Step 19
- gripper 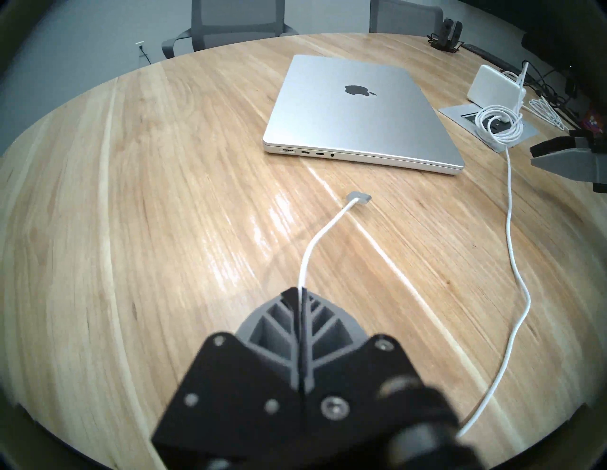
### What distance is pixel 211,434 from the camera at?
4.5 cm

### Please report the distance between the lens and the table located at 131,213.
19.2 cm

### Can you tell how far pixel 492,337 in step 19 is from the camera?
14.5 cm

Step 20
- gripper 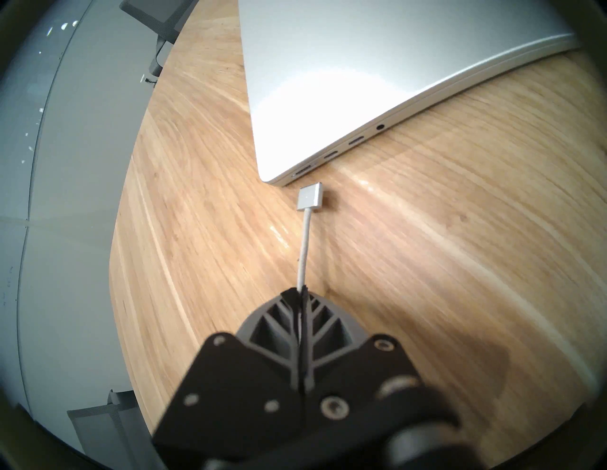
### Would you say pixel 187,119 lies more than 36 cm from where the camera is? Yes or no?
No

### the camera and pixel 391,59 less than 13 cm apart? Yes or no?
Yes

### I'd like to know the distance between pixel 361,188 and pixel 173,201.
23.1 cm

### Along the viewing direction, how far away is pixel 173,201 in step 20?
25.9 cm

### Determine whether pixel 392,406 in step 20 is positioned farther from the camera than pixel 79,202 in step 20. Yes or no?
No

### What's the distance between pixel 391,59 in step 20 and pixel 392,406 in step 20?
12.9 cm

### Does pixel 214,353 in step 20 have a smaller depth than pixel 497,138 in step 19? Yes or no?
Yes

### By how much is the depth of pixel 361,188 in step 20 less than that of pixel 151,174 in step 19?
10.6 cm

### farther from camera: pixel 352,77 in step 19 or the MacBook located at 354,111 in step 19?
Pixel 352,77 in step 19

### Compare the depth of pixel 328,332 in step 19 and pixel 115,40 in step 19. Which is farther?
Pixel 115,40 in step 19

